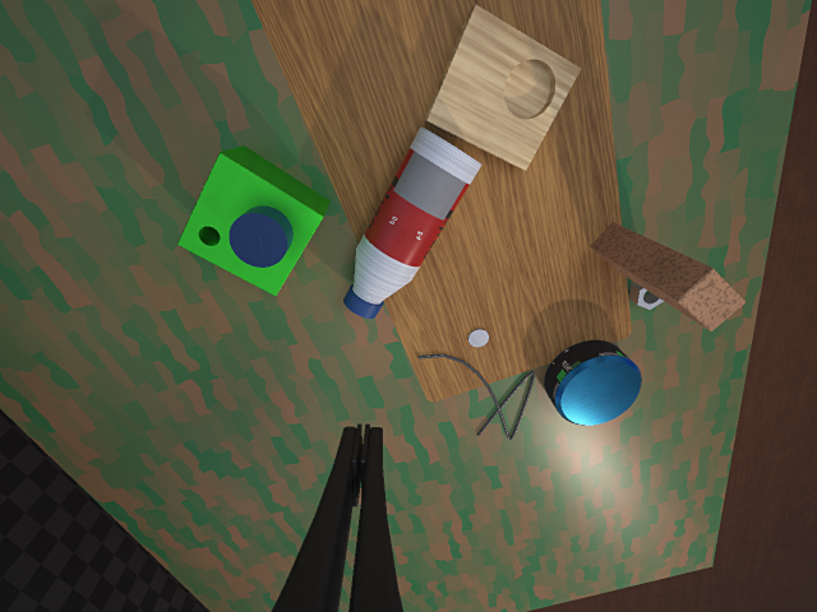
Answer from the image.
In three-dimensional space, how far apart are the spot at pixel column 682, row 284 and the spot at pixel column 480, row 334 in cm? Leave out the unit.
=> 16.6
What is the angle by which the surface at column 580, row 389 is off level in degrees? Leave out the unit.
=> 0
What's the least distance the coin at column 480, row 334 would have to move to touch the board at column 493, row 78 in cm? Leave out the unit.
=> 14.5
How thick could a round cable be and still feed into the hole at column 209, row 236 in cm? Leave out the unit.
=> 1.3
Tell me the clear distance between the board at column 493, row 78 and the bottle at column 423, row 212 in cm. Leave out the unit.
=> 0.5
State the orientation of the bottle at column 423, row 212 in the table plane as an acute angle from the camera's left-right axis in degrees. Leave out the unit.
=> 60
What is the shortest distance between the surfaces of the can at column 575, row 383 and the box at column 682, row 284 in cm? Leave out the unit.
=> 7.1
